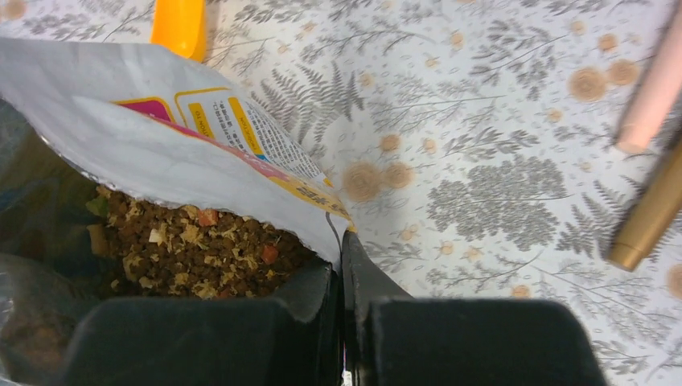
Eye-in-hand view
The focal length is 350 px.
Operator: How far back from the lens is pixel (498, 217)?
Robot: 387mm.
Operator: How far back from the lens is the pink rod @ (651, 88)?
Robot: 367mm.
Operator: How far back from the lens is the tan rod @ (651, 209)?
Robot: 355mm.
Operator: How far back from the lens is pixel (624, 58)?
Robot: 392mm.
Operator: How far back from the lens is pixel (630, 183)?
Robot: 381mm.
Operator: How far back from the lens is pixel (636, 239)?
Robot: 353mm.
